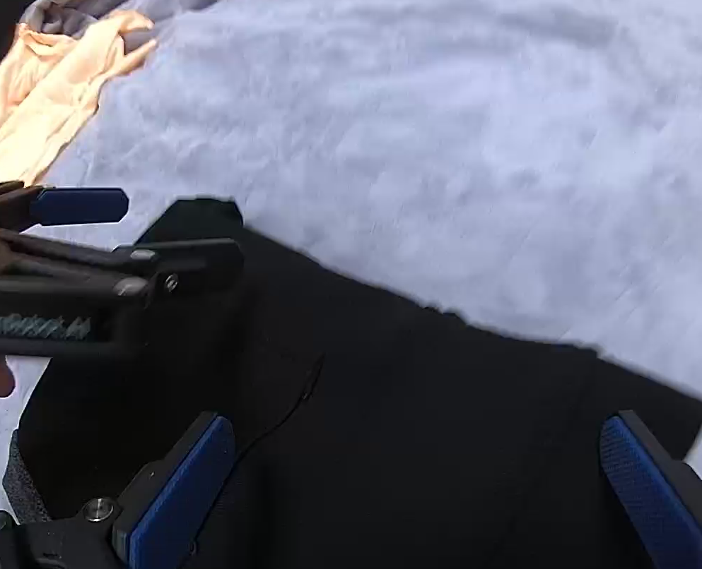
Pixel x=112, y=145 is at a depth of 38.3 cm.
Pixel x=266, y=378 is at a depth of 15.5 cm.
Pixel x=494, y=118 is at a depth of 24.6 cm.
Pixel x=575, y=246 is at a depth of 18.5 cm.
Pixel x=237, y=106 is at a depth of 33.6 cm.
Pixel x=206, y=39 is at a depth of 42.4 cm.
